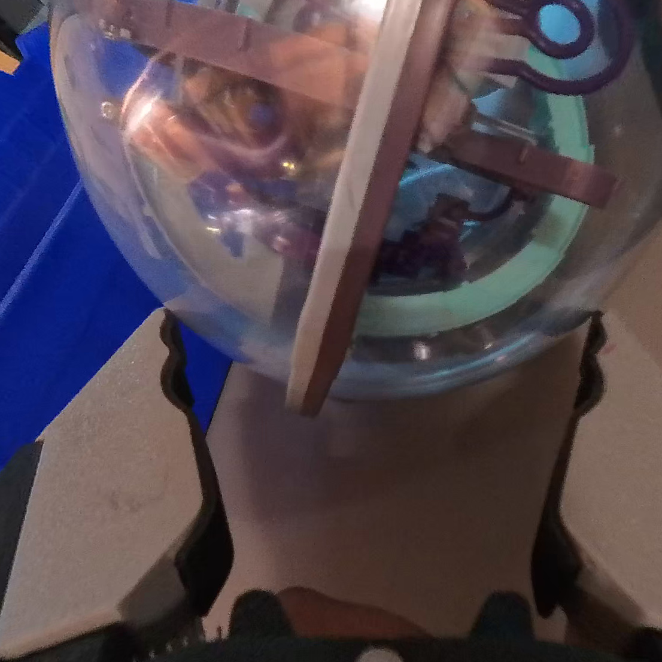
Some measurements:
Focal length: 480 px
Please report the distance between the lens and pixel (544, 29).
2.8 inches
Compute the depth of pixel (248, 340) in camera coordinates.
3.9 inches
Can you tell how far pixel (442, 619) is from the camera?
5.6 inches
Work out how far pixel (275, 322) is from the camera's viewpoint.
3.6 inches
